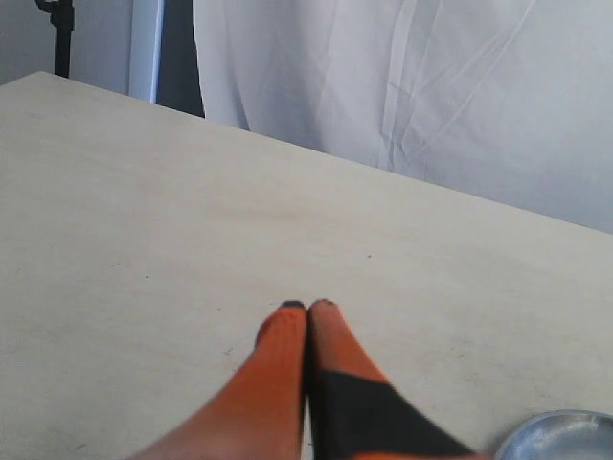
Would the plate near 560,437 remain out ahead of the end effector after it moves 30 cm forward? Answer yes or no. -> No.
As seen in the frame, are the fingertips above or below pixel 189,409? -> Above.
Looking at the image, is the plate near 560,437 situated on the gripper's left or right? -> Right.
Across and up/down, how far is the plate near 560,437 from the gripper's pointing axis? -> Right by 16.0 cm; down by 16.9 cm.
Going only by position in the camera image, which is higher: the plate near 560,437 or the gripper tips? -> The gripper tips.
